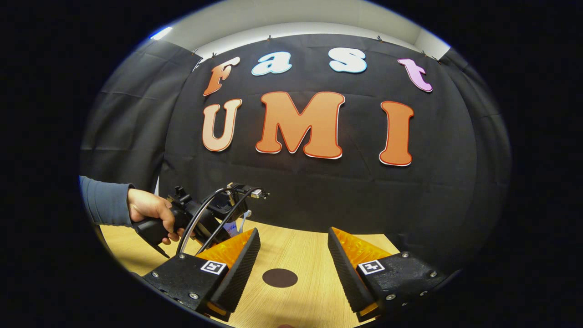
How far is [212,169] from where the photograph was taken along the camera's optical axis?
689mm

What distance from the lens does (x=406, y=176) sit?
45.0 centimetres

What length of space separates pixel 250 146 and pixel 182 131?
0.576 metres

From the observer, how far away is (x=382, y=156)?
470 mm

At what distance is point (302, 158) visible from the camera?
1.838 feet

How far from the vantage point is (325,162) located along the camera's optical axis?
1.762 ft

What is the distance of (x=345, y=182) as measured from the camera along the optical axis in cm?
52.9

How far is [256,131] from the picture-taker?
1.962 feet

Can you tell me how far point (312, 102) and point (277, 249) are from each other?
0.646 meters

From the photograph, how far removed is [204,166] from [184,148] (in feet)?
0.764

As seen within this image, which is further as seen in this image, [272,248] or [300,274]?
[272,248]

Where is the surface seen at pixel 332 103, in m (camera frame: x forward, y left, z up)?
(0.498, -0.152, 0.287)

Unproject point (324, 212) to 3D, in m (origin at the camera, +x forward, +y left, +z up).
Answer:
(0.571, -0.130, -0.207)

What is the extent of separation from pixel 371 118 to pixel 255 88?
54.3 cm

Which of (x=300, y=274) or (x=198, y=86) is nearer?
(x=300, y=274)

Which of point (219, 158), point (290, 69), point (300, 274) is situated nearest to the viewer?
point (300, 274)

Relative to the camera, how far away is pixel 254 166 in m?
0.622

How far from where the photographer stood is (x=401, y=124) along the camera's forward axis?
0.431 meters

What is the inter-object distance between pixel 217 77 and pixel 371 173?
1.052 m

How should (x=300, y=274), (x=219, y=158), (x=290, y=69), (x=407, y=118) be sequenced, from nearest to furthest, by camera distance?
(x=300, y=274) → (x=407, y=118) → (x=290, y=69) → (x=219, y=158)

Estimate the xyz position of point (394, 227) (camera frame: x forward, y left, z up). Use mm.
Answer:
(493, -463, -306)

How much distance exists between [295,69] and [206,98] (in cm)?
56.7

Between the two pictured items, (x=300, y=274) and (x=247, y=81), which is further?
(x=247, y=81)
